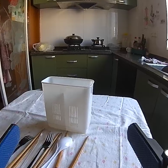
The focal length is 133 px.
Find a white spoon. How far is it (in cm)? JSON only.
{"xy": [58, 151], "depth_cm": 31.6}
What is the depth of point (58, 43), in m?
2.375
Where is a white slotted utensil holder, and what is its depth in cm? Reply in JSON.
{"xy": [68, 103], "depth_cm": 36.4}
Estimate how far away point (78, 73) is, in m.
2.038
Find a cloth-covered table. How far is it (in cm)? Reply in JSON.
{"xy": [116, 162], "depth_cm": 27.8}
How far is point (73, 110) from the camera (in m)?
0.367
